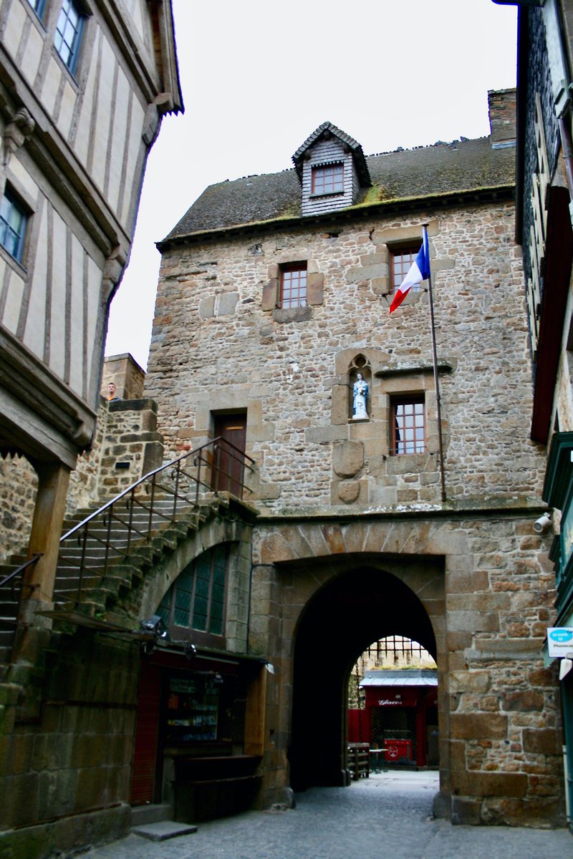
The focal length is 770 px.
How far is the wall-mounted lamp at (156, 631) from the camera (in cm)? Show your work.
Endpoints: (152, 615), (167, 643)
Real size: about 28.6 cm
Size in the image = sqrt((167 - 152)^2 + (643 - 615)^2) = 32 px
Depth = focal length * real size / size in the image = 770 * 28.6 / 32 = 688.2 cm
